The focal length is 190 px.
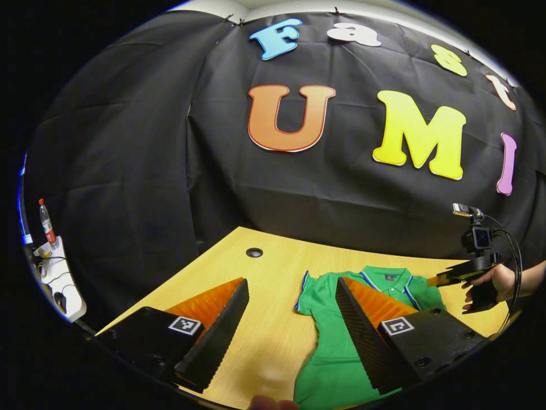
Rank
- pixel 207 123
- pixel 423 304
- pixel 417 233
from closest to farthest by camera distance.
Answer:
pixel 423 304 → pixel 417 233 → pixel 207 123

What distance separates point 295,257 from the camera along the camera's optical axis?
52.8 centimetres

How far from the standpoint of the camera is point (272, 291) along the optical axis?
1.254ft

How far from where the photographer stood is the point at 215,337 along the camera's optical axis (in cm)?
6.8

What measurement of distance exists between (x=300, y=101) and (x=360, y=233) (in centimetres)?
55.4

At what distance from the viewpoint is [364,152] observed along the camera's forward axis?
479 millimetres

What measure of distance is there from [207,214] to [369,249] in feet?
2.191

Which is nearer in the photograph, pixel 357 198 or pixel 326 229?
pixel 357 198

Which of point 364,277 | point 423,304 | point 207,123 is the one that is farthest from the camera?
point 207,123

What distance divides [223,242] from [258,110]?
1.753 ft

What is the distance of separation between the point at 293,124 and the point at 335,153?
0.575 feet

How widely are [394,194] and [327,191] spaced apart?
0.221 m

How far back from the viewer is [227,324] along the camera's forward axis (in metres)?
0.088

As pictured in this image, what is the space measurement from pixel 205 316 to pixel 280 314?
294 mm

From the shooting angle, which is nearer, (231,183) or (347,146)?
(347,146)

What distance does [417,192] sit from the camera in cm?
43.7

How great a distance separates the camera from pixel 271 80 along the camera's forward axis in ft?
1.746

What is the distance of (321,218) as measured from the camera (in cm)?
59.0

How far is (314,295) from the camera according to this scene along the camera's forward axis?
1.167 feet

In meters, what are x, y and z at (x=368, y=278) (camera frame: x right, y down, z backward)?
(0.254, 0.228, -0.410)

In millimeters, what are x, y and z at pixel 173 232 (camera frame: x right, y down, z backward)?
(-425, 128, -684)

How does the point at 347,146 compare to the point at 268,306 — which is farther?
the point at 347,146

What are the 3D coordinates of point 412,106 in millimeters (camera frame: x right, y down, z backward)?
(417, -359, -362)
